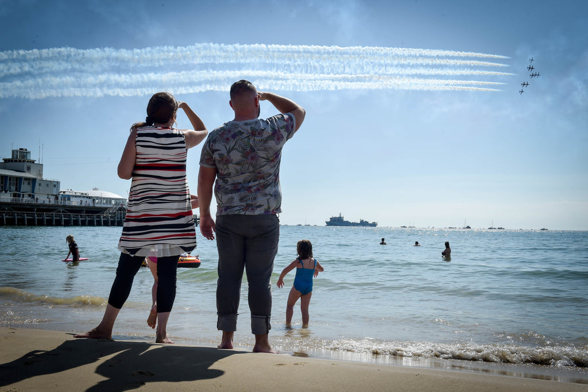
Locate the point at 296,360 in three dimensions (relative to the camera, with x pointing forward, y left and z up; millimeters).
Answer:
(2629, -18, -1110)

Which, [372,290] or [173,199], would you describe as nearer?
[173,199]

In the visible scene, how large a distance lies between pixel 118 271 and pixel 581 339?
586cm

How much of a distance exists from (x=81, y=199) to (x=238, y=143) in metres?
83.8

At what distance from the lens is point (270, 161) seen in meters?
2.99

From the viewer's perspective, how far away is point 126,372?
2141 millimetres

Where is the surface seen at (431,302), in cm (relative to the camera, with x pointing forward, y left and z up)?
(819, -290, -223)

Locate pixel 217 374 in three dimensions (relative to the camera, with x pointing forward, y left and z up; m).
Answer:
(2.16, 0.43, -0.99)

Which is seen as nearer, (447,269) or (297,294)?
(297,294)

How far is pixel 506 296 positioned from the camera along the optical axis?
923 cm

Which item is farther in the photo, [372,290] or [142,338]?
[372,290]

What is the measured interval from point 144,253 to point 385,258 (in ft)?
68.7

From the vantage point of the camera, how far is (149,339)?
421 centimetres

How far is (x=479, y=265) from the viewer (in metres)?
18.5

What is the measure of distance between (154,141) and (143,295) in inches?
237

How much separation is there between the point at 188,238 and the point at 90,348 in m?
0.99

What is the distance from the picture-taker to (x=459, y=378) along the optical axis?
2355 millimetres

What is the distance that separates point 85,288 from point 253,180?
7.46 meters

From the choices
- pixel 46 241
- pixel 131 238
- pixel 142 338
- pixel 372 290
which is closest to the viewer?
pixel 131 238

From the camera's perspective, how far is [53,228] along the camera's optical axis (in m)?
48.0

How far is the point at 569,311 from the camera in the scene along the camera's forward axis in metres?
7.39

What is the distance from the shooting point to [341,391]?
6.57 ft

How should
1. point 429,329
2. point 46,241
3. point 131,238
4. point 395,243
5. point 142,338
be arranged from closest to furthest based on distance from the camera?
point 131,238 < point 142,338 < point 429,329 < point 46,241 < point 395,243
